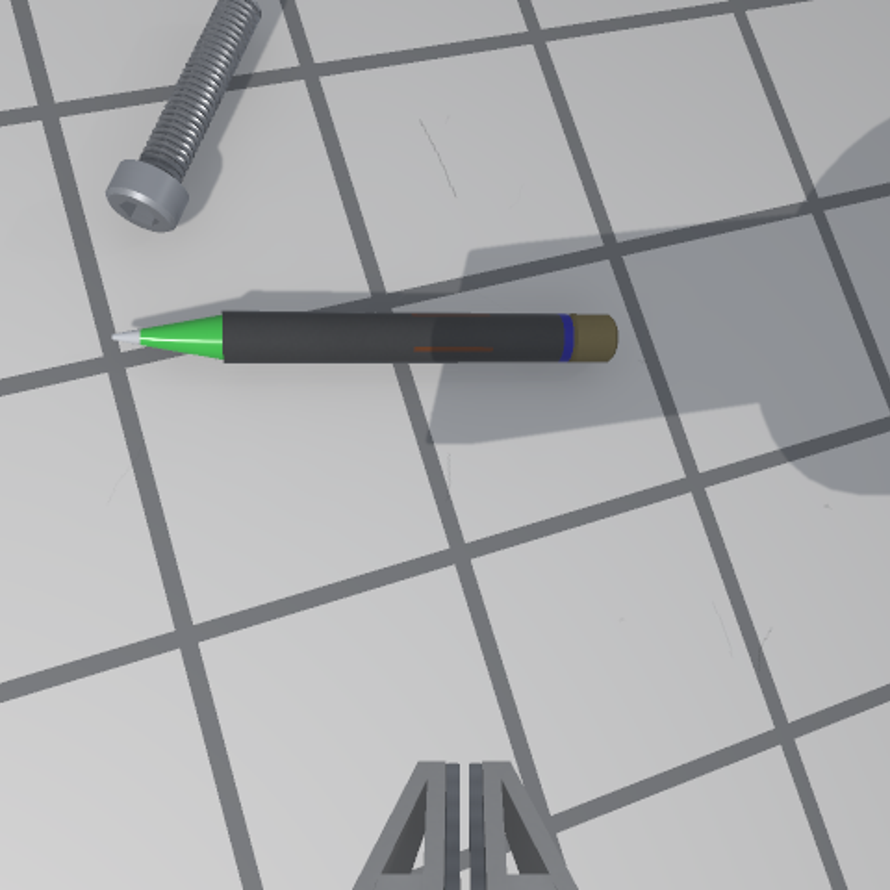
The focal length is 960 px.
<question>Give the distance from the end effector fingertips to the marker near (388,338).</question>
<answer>About 4.6 inches</answer>
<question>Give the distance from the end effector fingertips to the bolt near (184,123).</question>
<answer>About 6.1 inches</answer>
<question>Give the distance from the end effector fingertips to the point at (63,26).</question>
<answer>About 7.6 inches</answer>
